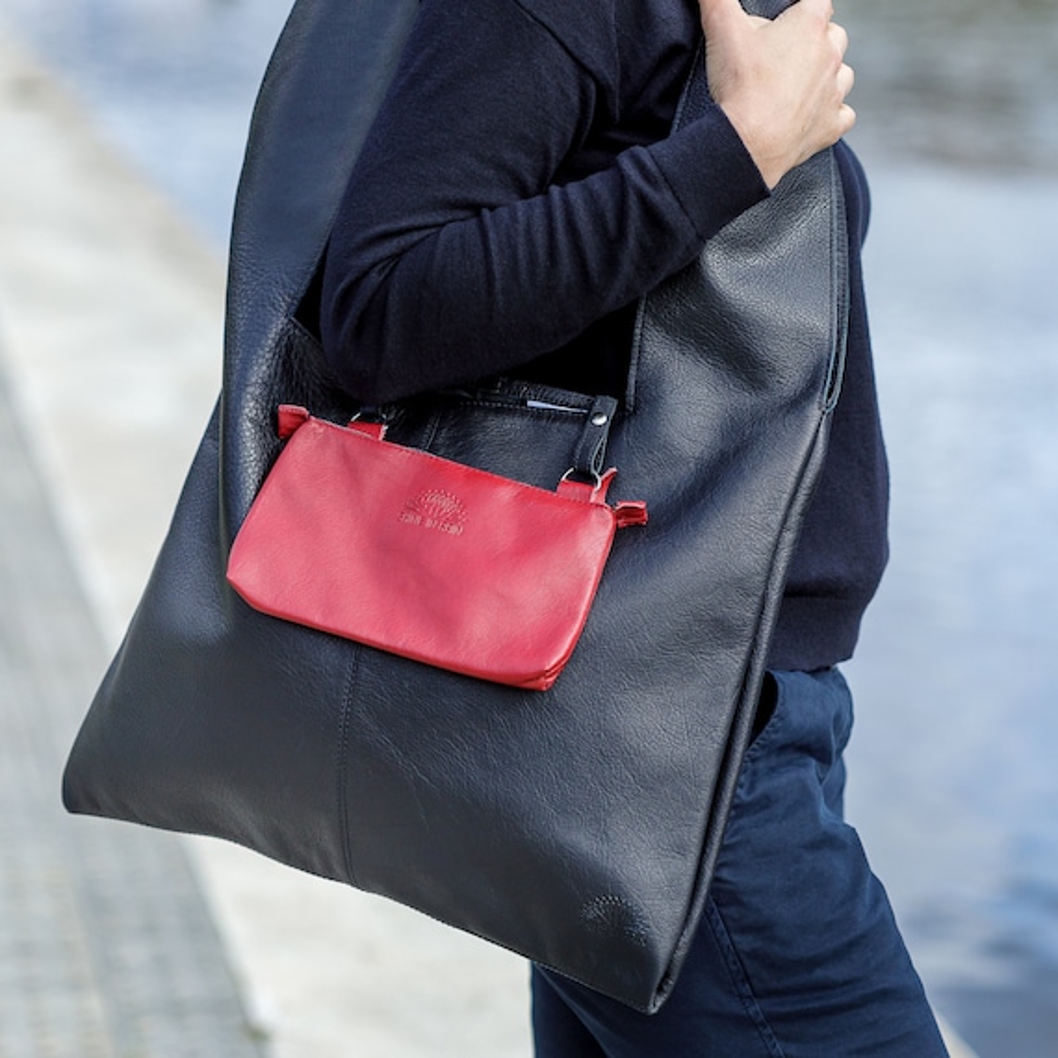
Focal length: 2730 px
Operator: Guess how far the red leather purse is from the lens. No need to be exact. Say it as you would aloud.
Robot: One hundred sixty-three centimetres
Operator: Guess how far the sweatshirt cuff is from the lens. No need to be exact. Say it as you would aloud.
Robot: One hundred fifty-eight centimetres
Operator: Guess how far the small leather tab at (594,438) is from the lens. No need to be exact. Say it as you would aloud.
Robot: One hundred sixty centimetres
Operator: Guess how far the surface at (546,424) is from the lens. No need to be exact. Say it as you would aloud.
Robot: One hundred sixty-three centimetres
Operator: Guess how far the surface at (639,407) is from the lens. No need to be exact. Say it as you would aloud.
Robot: One hundred sixty-one centimetres
